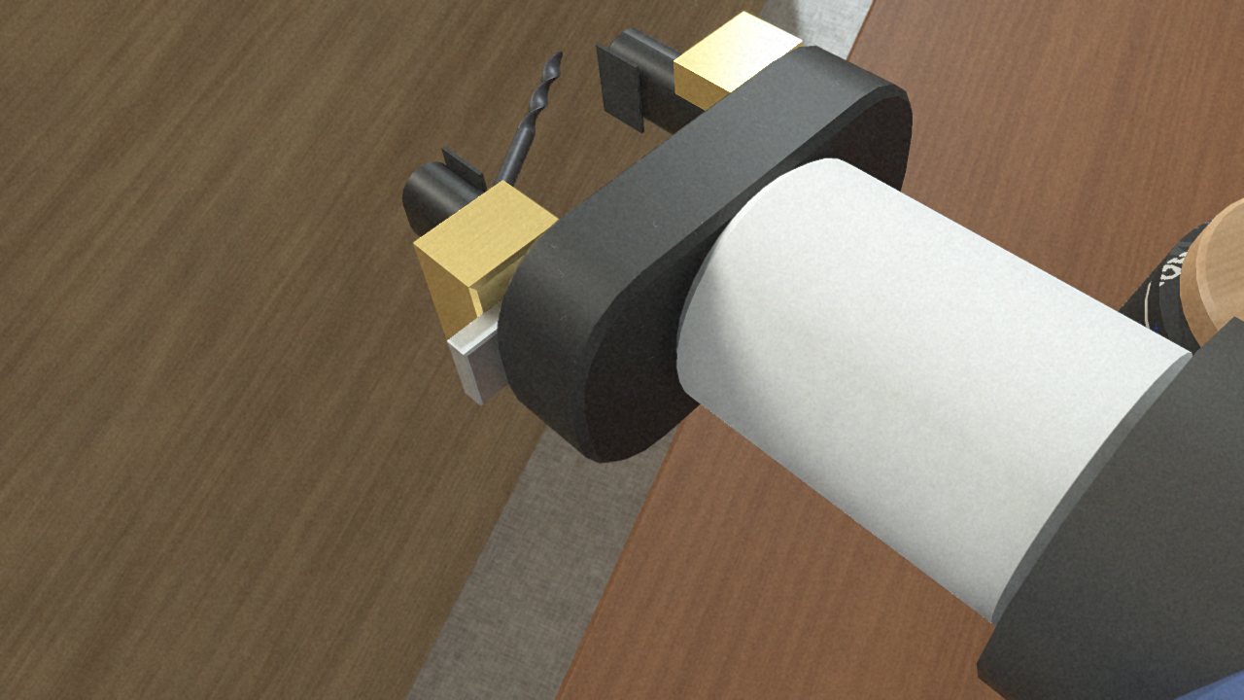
Question: The spot at (1205, 229) or the spot at (466, 313): which one is farther away from the camera?
Answer: I think the spot at (1205, 229).

Question: How far is the spot at (830, 227) to the spot at (746, 691)? (Unit: centimetres)
Answer: Somewhere around 24.7 centimeters.

Question: Can you tell how far the spot at (746, 691) is from the camera? (Unit: centimetres)
Answer: Close to 38.8 centimeters.

